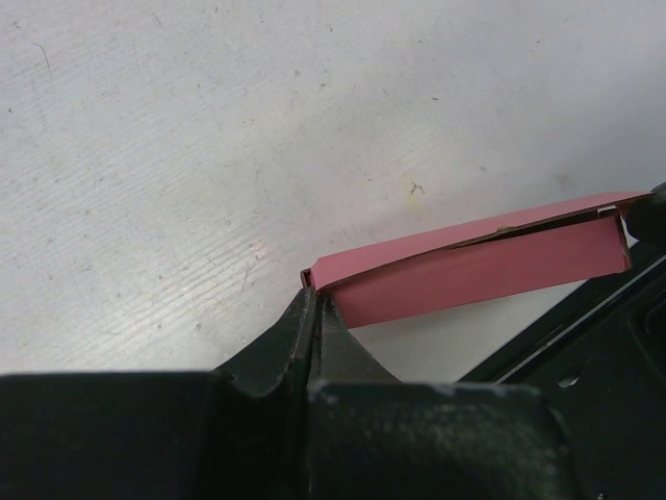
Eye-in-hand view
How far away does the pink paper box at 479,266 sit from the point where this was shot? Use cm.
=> 15.1 centimeters
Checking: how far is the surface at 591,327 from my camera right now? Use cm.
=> 24.3 centimeters
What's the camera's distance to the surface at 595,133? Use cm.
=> 26.0 centimeters
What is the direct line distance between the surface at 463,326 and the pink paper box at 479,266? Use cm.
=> 9.3 centimeters
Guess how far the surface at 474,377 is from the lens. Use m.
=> 0.231 meters
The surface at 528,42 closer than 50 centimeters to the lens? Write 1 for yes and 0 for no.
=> 1
